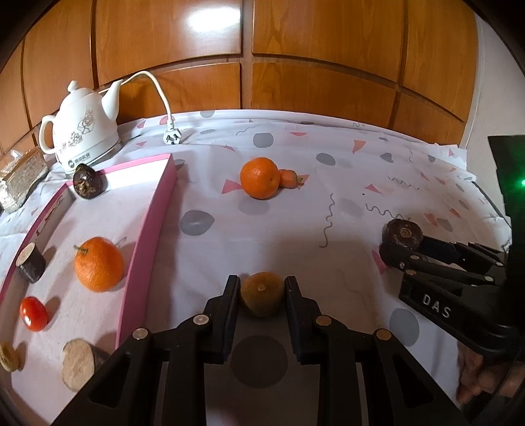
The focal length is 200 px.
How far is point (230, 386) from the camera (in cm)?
8.1
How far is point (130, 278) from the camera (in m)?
0.09
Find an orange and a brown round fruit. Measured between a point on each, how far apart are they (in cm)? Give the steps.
Orange: pixel (259, 173), depth: about 17.8 cm
Brown round fruit: pixel (263, 289), depth: about 10.4 cm
Gap across the image: about 8.2 cm
Depth gap = 17.8 - 10.4 = 7.4 cm
Straight-line distance = sqrt(gap across the image^2 + depth gap^2) = sqrt(8.2^2 + 7.4^2) = 11.0 cm
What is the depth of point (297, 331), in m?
0.07
